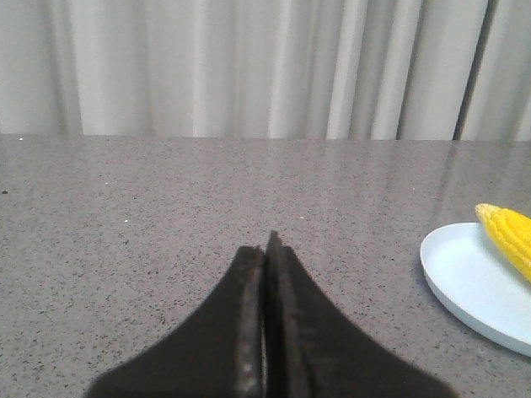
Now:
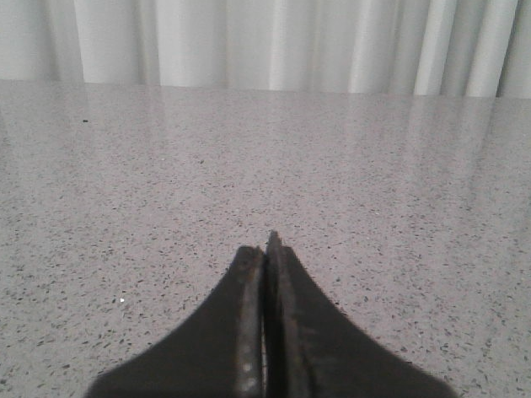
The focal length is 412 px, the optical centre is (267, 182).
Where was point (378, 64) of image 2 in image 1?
[294, 114]
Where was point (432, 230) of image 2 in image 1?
hidden
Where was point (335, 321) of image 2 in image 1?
on the gripper
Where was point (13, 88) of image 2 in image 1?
out of view
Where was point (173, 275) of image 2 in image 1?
hidden
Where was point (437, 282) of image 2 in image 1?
hidden
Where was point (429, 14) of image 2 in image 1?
[336, 72]
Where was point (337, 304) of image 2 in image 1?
out of view
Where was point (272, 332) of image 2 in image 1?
on the gripper
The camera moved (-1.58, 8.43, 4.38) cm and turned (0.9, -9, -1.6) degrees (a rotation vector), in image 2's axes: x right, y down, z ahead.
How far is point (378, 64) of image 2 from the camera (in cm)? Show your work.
Match in image 1: (294, 114)
Lens distortion: small
Corrected for the turn = (294, 114) rotated by (-0.9, 9, 1.6) degrees = (362, 121)
Parallax in y = 121 - 64 = 57 px
Pixels from centre = 121 - 182 = -61 px
Depth = (focal length · move down - pixels from centre · move ahead) / parallax = (412 · 8.43 - (-61) · 4.38) / 57 = (3473.16 - (-267.18)) / 57 = 3740.34 / 57 = 65.6 cm
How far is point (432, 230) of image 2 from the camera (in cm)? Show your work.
Match in image 1: hidden, so can't triangulate
Estimated depth ≈ 29.3 cm
